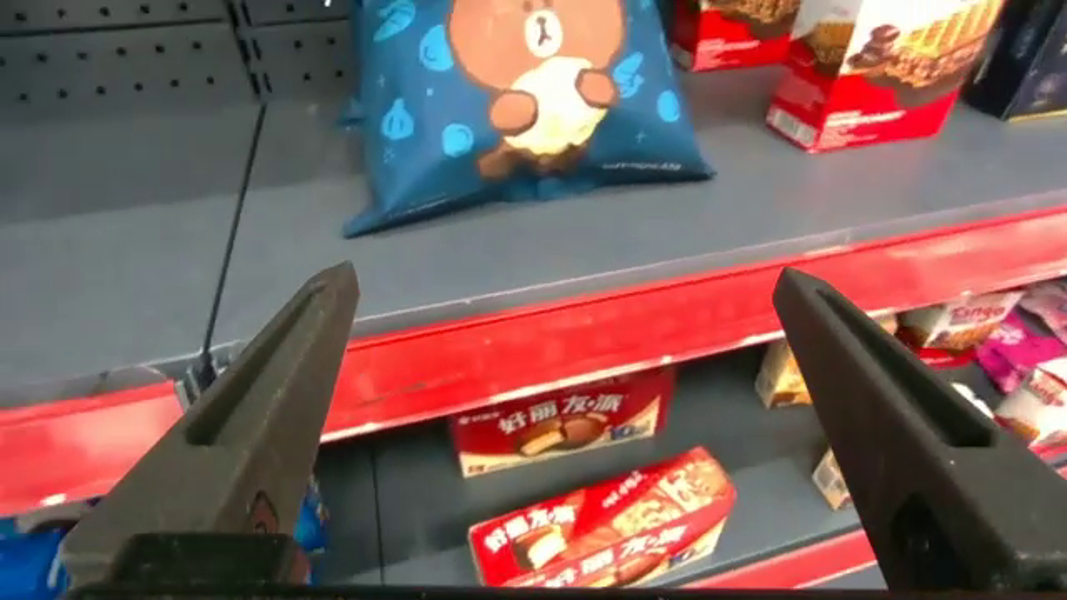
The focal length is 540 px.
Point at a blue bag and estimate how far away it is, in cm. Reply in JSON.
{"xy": [520, 102], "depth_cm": 26.7}
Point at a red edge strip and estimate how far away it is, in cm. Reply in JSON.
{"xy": [824, 560], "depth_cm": 60.4}
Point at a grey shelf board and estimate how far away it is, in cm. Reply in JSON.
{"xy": [490, 259], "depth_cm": 26.6}
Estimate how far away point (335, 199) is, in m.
0.31
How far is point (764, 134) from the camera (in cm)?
37.6
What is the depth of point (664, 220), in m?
0.29
